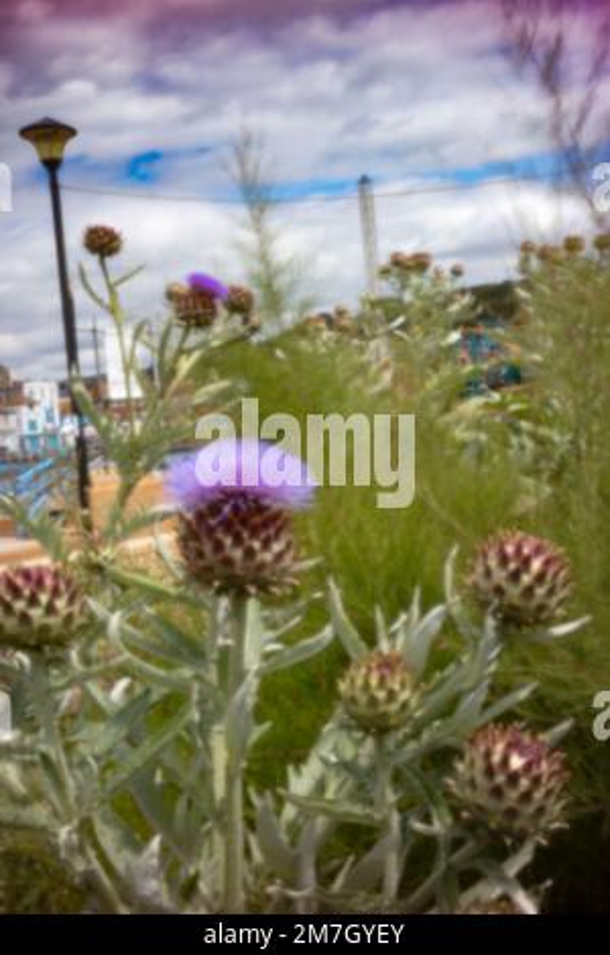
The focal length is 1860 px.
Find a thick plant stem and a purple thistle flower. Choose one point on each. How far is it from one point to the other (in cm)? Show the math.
Thick plant stem: at (234, 767), depth: about 127.4 cm
Purple thistle flower: at (240, 474), depth: about 127.8 cm
Difference in the image plane: about 20.1 cm
Depth difference = 127.8 - 127.4 = 0.4 cm
Straight-line distance = sqrt(difference in the image plane^2 + depth difference^2) = sqrt(20.1^2 + 0.4^2) = 20.1 cm
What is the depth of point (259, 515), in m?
1.271
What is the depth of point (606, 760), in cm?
152.6
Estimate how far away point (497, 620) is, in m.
1.345
